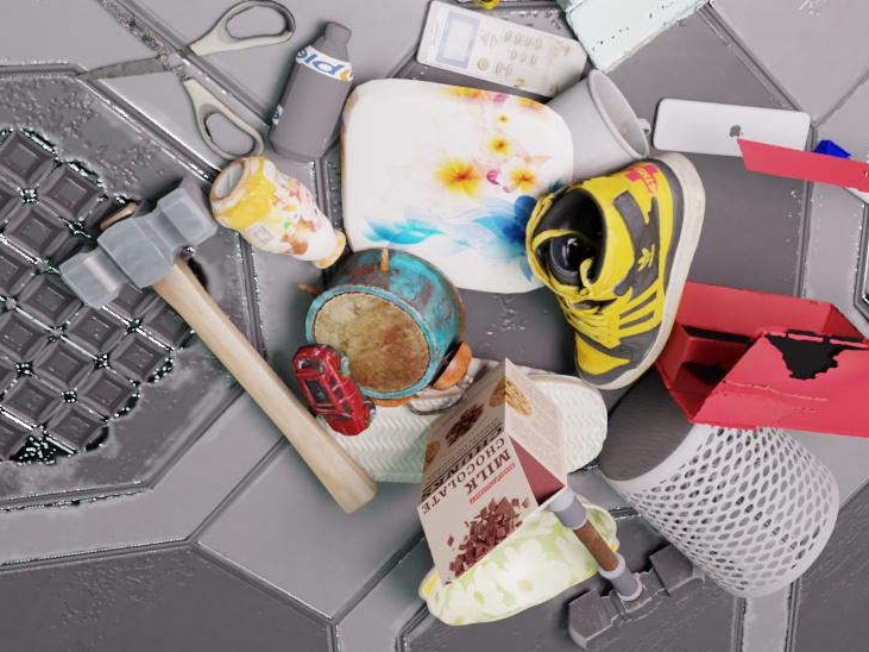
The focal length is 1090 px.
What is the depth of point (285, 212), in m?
0.843
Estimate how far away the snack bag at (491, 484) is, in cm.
87.0
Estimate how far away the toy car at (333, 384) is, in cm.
89.5
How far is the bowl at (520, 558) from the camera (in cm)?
102.9
